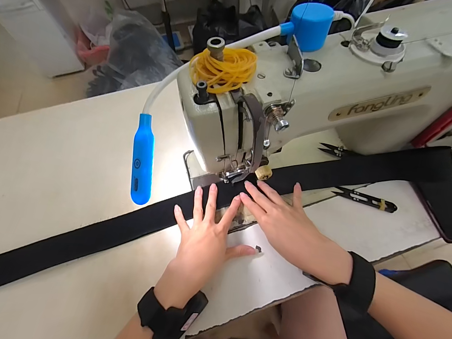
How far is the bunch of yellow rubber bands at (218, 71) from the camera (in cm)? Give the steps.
Edge pixels: (189, 68), (256, 68)
Physical size ≈ 6.2 cm
Apparent size = 256 − 189 = 67 px
Focal length ≈ 210 px
Distance = focal length × physical size ÷ apparent size = 210 × 6.2 ÷ 67 = 19.4 cm
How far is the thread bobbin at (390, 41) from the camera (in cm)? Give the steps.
Edge pixels: (369, 47), (404, 47)
Physical size ≈ 3.4 cm
Apparent size = 404 − 369 = 35 px
Distance = focal length × physical size ÷ apparent size = 210 × 3.4 ÷ 35 = 20.4 cm
